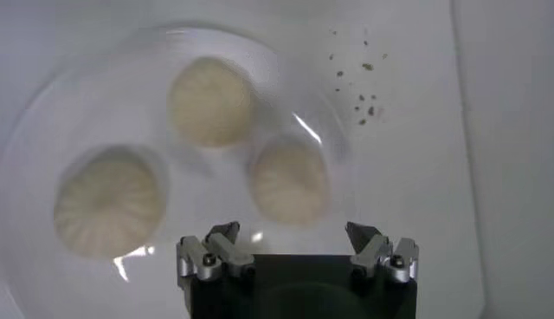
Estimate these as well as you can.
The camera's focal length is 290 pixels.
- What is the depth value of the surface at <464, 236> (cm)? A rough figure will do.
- Roughly 38 cm.
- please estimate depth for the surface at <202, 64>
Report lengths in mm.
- Roughly 282 mm from the viewpoint.
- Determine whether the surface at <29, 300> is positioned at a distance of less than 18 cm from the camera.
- nope
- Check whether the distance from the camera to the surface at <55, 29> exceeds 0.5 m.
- nope
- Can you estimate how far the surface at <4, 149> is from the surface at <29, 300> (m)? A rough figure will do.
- Straight line: 0.13 m.
